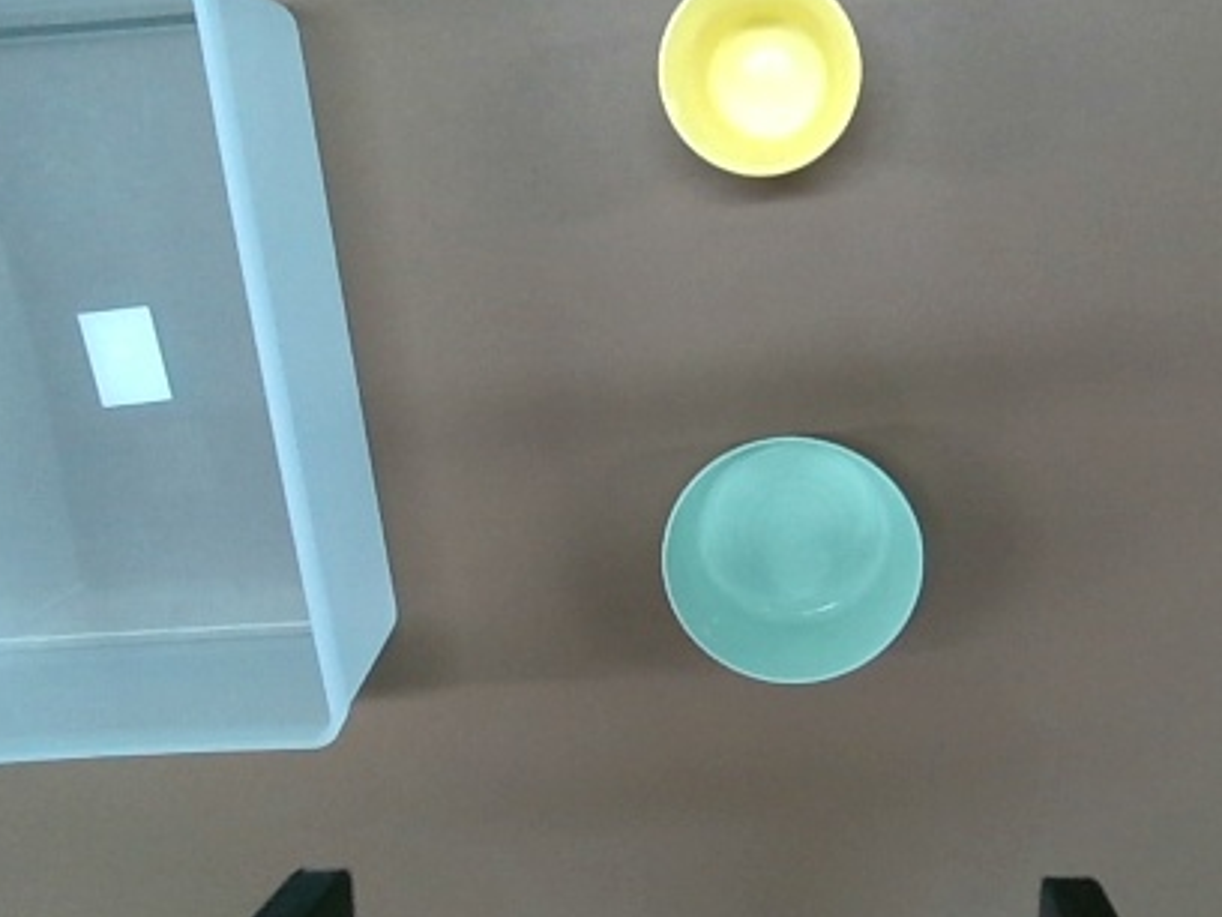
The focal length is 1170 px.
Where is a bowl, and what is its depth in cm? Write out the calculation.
Location: (795, 558)
Edges: (663, 561), (923, 561)
Span in the image = 923 - 663 = 260 px
Physical span ≈ 12.3 cm
Depth = focal length × physical span / span in the image = 1170 × 12.3 / 260 = 55.4 cm
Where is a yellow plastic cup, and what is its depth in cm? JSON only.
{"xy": [759, 70], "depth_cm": 51.1}
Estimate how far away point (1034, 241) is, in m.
0.533
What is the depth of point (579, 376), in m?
0.554
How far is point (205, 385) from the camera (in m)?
0.556
